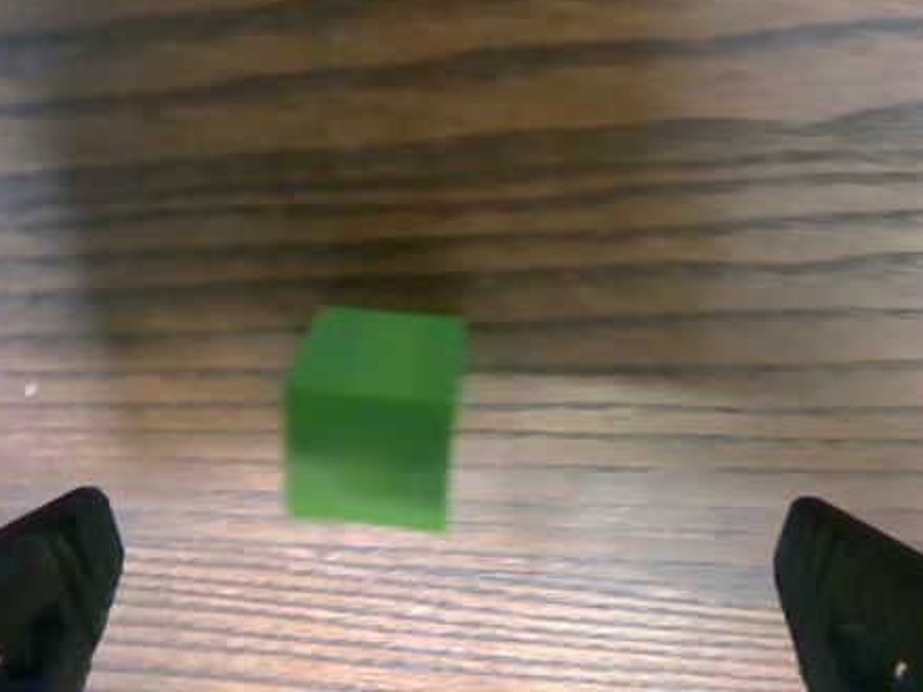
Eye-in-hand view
In the wrist camera frame, the gripper points at the green cube by going up.
Relative to the end effector, the green cube falls on the left.
The estimated depth of the green cube from the camera is 10.1cm.
